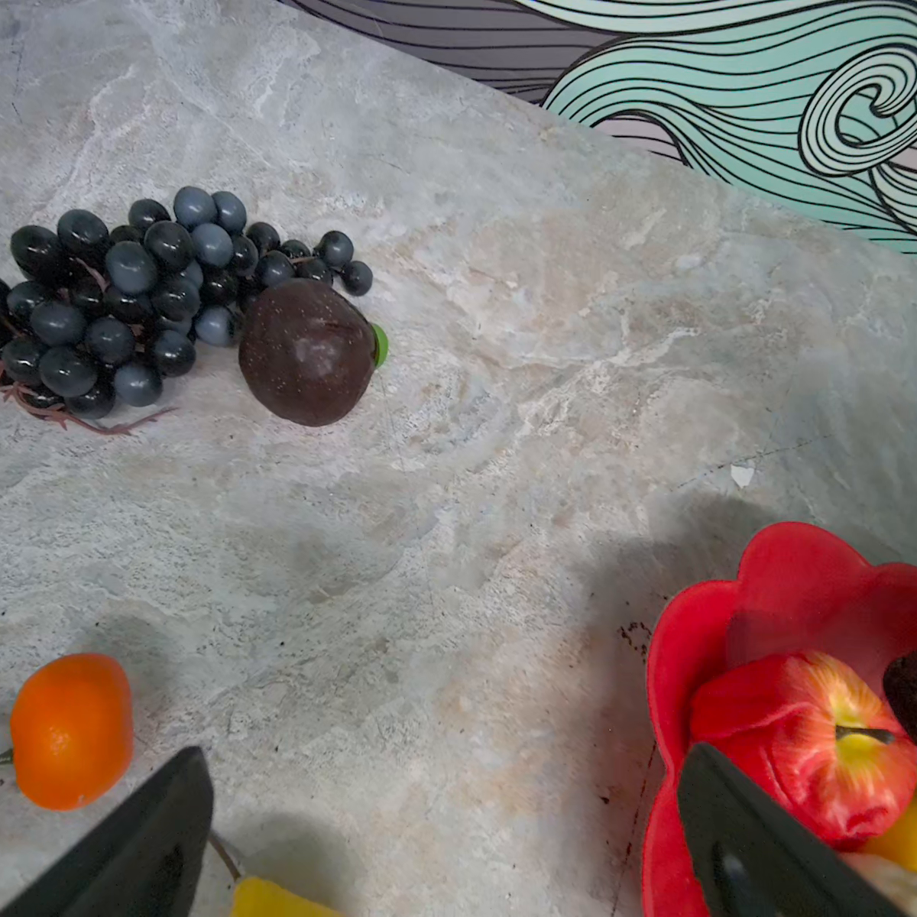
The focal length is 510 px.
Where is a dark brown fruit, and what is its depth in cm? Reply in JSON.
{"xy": [306, 354], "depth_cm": 21.7}
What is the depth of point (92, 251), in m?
0.211
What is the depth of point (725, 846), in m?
0.079
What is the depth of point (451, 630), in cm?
23.9
